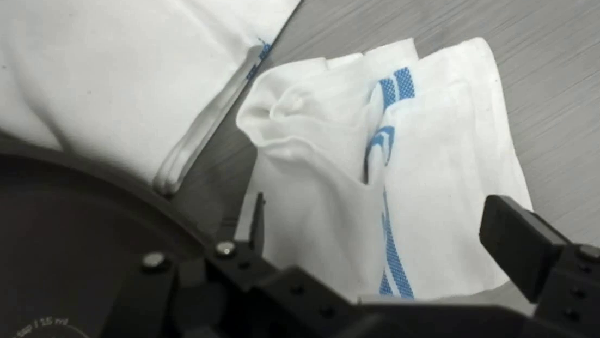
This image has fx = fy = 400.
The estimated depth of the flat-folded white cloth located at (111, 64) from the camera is 21.0 cm.
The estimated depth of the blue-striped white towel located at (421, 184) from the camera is 23.7 cm.
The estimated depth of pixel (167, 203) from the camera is 20.4 cm.
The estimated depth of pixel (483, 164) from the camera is 24.7 cm.
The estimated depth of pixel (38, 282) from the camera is 25.7 cm.
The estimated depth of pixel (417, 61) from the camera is 23.6 cm.
